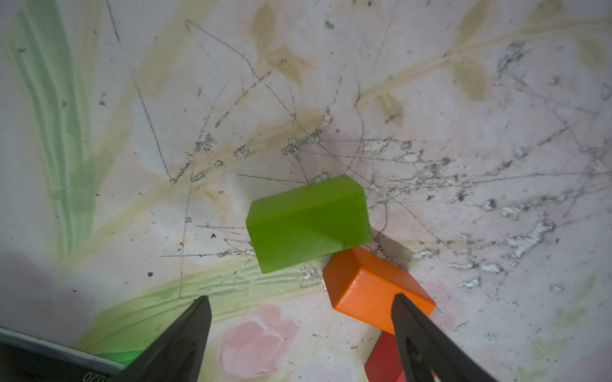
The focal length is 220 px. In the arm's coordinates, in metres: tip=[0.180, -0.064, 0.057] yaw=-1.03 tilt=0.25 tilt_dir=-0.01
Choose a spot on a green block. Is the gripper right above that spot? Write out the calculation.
Green block: pixel (311, 222)
Where the gripper would land: (292, 248)
Error right in the image ≈ 0.007 m
Error up in the image ≈ 0.029 m
Image right, in the arm's axes = (cos(yaw), sin(yaw)) = (cos(-1.03), sin(-1.03)) = (0.515, -0.857)
Image up, in the arm's axes = (-sin(yaw), cos(yaw)) = (0.857, 0.515)
Move = error right * image right + error up * image up = 0.007 * (0.515, -0.857) + 0.029 * (0.857, 0.515) = (0.028, 0.009) m
Goal = tip + move = (0.180, -0.064) + (0.028, 0.009) = (0.208, -0.055) m
Length of the move = sqrt(0.028^2 + 0.009^2) = 0.029 m
Lined up (within 0.02 m)? 0.029 >= 0.02, so no
